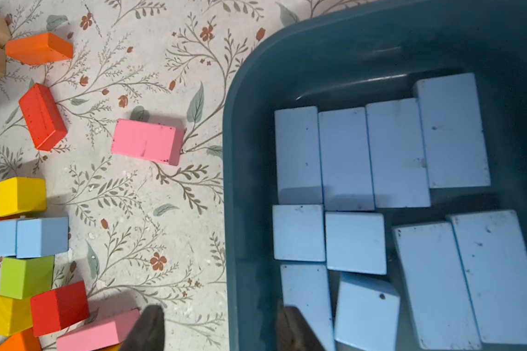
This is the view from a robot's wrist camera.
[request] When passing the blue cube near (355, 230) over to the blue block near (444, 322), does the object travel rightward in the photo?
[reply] yes
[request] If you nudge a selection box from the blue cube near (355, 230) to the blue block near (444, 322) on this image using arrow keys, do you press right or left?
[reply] right
